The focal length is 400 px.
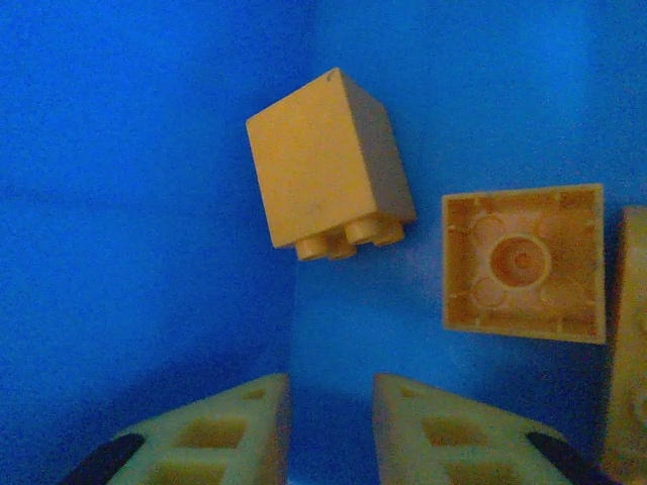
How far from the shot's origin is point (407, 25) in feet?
0.394

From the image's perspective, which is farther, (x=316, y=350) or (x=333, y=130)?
(x=316, y=350)

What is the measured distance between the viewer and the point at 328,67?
0.133 metres

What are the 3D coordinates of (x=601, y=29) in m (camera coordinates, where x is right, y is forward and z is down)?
(0.067, 0.095, -0.053)

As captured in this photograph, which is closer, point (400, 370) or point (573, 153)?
point (573, 153)

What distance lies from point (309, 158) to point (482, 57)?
5.7 centimetres

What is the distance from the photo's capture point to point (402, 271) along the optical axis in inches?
4.67

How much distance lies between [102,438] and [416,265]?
0.089 m

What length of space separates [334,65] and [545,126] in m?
0.069

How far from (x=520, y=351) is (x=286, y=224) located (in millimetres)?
70

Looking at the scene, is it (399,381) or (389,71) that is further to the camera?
(389,71)

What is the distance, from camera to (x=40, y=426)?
0.242 ft

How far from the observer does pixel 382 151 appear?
0.106m

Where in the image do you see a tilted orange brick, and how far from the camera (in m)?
(329,167), 0.097 m

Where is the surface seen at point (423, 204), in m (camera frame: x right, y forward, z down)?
(0.028, 0.115, -0.012)

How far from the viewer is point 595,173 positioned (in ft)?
0.313

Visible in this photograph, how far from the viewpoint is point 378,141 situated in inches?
4.11

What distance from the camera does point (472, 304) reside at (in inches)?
3.76
